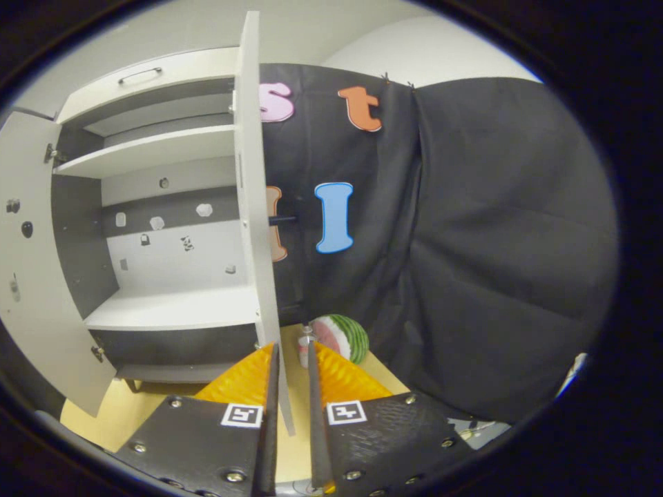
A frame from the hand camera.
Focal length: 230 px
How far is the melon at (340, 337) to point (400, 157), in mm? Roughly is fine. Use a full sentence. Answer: Going straight from the melon at (340, 337) to point (400, 157) covers 593 mm.
